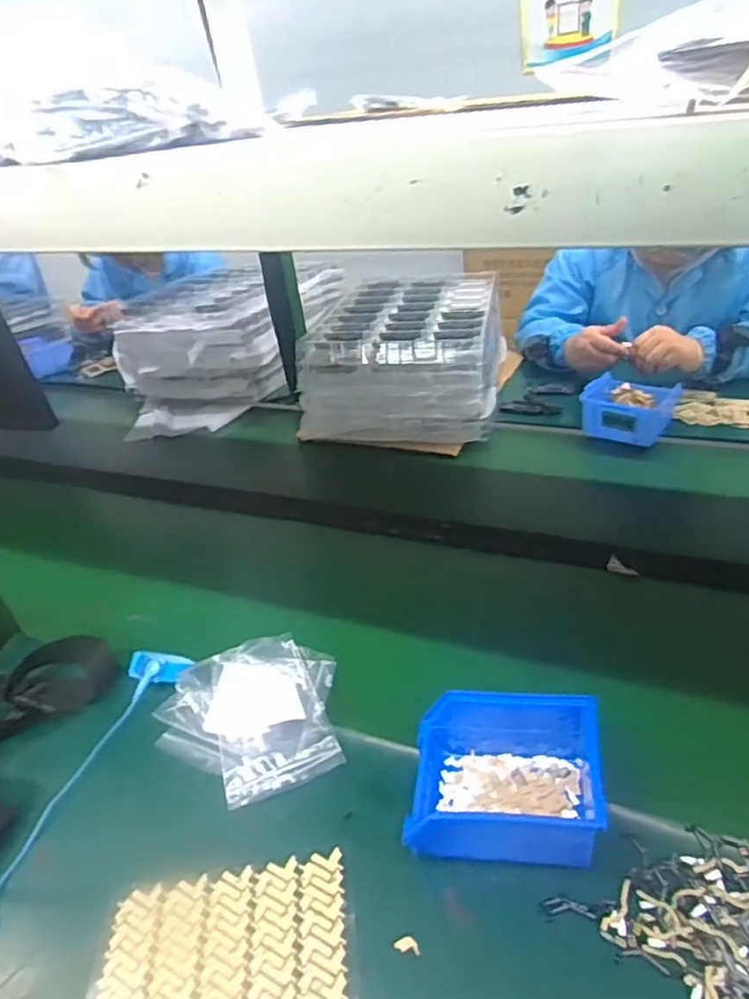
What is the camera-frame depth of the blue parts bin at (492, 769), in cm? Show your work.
Edge pixels: (403, 823), (607, 823)
Physical span across the line of sight: about 15.5 cm
Span in the image = 607 - 403 = 204 px
Focal length: about 660 px
Distance = focal length * physical span / span in the image = 660 * 15.5 / 204 = 50.1 cm
